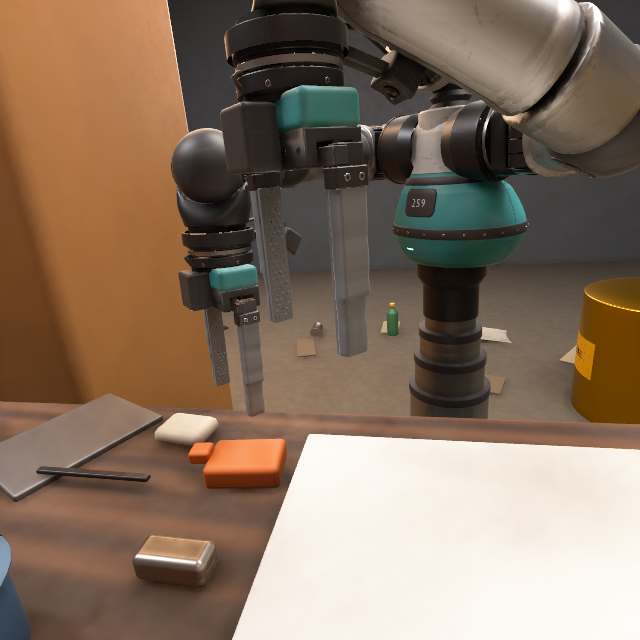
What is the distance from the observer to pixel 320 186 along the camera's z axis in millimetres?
4660

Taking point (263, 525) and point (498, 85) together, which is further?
point (263, 525)

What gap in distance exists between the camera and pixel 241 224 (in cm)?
41.5

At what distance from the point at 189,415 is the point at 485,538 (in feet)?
1.080

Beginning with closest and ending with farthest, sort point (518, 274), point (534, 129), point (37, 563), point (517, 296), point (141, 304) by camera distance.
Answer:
point (534, 129) → point (37, 563) → point (141, 304) → point (517, 296) → point (518, 274)

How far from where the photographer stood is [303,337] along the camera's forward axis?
302.0 cm

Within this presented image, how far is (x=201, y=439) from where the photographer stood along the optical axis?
1.488ft

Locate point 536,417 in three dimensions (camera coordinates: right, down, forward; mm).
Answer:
(942, 424, 1888)

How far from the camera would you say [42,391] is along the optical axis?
83.2cm

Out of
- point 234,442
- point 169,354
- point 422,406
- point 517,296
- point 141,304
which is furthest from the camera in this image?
point 517,296

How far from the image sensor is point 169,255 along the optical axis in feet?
3.625

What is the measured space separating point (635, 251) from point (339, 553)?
5.134 m

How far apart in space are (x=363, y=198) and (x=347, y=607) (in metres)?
0.228

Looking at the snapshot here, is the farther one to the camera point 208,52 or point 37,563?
point 208,52

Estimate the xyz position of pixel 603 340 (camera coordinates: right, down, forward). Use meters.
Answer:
(1.111, 0.080, 1.701)

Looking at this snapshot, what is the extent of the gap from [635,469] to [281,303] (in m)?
0.299

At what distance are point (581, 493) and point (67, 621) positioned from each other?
362 millimetres

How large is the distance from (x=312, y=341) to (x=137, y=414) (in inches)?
93.99

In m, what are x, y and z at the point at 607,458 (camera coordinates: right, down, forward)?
(0.229, 0.110, 0.345)

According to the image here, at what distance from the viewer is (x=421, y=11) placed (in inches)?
9.27

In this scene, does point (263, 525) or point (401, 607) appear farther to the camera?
point (263, 525)

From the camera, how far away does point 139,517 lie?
0.368 m

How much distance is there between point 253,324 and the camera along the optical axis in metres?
0.410
